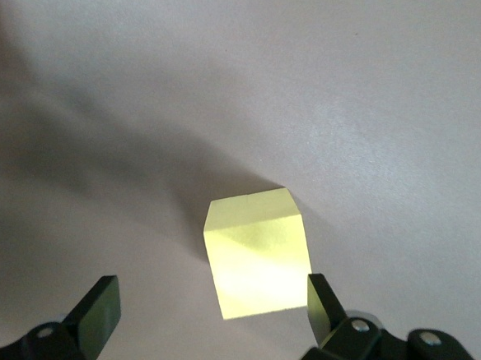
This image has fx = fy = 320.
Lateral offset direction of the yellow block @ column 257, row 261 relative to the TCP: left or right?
Right.
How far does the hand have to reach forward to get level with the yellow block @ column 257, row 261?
0.029 meters.
